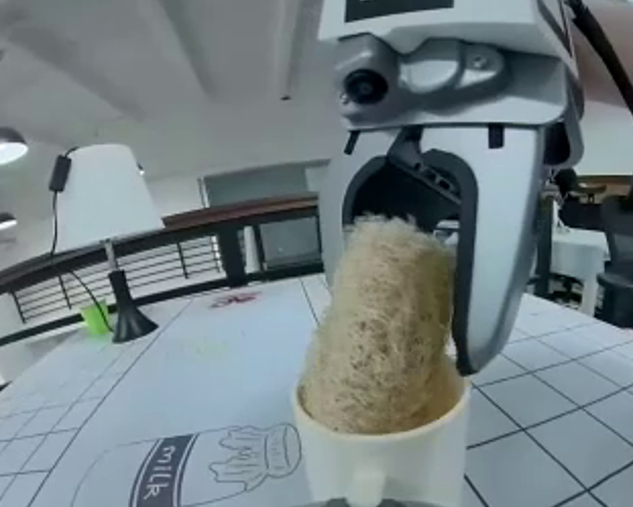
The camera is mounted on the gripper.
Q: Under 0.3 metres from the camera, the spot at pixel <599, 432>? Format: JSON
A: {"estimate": true}
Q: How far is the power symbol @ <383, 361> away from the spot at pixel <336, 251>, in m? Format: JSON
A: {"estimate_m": null}
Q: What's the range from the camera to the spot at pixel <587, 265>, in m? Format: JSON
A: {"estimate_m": 1.127}
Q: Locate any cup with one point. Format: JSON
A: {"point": [383, 455]}
